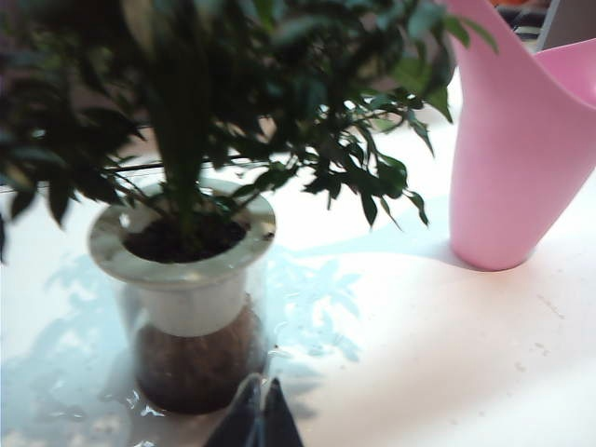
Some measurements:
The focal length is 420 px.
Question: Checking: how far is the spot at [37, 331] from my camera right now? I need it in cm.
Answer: Approximately 35.7 cm

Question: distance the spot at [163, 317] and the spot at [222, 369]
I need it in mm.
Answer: Approximately 65 mm

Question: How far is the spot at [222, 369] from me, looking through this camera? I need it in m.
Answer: Approximately 0.296 m

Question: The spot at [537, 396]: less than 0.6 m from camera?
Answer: Yes

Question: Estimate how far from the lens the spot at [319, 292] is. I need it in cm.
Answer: Approximately 41.3 cm

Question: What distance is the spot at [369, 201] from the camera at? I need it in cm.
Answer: Approximately 24.9 cm

